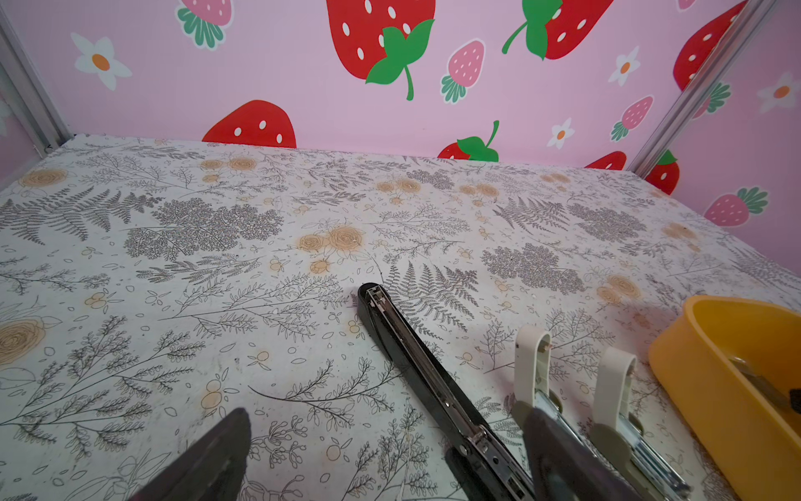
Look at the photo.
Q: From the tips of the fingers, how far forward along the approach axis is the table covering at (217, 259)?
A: around 20.3 cm
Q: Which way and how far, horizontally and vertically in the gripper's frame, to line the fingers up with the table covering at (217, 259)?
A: left by 17.6 cm and down by 4.0 cm
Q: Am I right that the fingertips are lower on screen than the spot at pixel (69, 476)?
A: no
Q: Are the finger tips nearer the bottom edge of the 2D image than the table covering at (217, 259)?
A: yes
